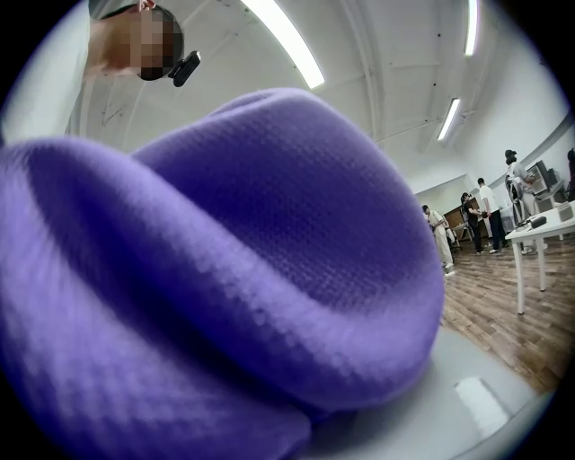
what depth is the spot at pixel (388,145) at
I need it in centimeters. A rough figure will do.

264

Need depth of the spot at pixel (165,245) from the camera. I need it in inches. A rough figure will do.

4

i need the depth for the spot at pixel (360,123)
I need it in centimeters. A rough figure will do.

217

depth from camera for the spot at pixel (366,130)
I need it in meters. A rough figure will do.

2.32

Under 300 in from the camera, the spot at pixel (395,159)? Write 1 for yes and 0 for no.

1

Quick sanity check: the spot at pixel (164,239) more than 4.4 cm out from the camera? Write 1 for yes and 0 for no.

1

